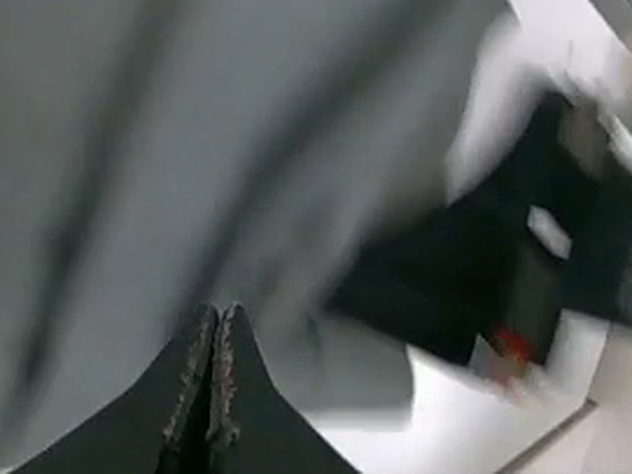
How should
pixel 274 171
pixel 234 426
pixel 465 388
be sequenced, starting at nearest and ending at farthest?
pixel 234 426, pixel 274 171, pixel 465 388

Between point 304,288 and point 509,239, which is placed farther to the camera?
point 304,288

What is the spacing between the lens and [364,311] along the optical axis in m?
0.35

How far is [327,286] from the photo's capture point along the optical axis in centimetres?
34.9

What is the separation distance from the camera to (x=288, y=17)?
1.046 feet

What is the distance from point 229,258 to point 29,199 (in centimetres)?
9.3

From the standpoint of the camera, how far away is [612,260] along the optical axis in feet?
0.96

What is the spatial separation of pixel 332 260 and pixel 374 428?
0.659 feet

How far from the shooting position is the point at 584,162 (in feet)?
0.96

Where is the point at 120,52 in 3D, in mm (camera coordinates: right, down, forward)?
(-61, -57, 278)

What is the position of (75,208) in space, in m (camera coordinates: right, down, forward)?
(-0.077, -0.009, 0.288)

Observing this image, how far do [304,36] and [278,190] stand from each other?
0.191 feet

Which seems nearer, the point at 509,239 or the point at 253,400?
the point at 253,400

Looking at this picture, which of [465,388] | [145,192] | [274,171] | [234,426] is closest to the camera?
[234,426]

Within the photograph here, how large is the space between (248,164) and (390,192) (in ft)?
0.21

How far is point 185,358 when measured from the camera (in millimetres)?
118

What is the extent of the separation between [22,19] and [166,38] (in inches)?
2.11

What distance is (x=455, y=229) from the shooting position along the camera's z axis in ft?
1.06

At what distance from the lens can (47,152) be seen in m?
0.27

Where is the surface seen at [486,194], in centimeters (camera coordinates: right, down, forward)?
(5.7, -1.4, 31.4)

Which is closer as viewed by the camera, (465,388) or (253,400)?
(253,400)

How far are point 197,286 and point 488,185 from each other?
0.368 feet

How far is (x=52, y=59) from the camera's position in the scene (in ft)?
0.85
